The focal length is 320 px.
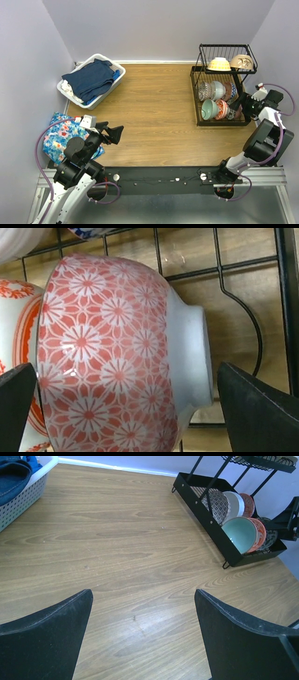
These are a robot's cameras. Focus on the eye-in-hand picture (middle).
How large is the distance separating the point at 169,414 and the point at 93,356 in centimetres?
3.9

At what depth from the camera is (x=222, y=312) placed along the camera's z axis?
0.209 metres

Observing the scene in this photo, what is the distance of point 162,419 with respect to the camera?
0.126m

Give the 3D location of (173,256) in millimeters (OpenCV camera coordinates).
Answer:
(16, -56, 216)

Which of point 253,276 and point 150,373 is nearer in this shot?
point 150,373

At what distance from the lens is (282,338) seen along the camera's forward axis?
0.646ft

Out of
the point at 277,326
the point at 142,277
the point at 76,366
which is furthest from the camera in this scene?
the point at 277,326

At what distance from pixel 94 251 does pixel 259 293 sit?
121mm

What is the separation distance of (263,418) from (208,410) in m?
0.123

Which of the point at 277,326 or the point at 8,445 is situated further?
the point at 277,326

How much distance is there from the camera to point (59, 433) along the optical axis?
11.6 cm

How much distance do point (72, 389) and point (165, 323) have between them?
0.144 feet

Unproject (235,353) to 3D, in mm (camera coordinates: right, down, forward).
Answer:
(55, 9, 209)

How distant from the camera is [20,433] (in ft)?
0.427

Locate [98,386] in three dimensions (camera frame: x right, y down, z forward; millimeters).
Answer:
(-18, 16, 114)

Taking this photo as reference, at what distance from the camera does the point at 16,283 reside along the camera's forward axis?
0.575 feet

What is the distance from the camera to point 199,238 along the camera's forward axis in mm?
209

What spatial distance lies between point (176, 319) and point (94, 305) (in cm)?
3.5

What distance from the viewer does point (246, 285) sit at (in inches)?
7.93

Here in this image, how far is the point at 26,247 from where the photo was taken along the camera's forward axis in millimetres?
190

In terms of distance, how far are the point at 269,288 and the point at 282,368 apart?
50 mm

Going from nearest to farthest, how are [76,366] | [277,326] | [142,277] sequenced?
[76,366]
[142,277]
[277,326]

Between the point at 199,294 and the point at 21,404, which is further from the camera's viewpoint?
the point at 199,294
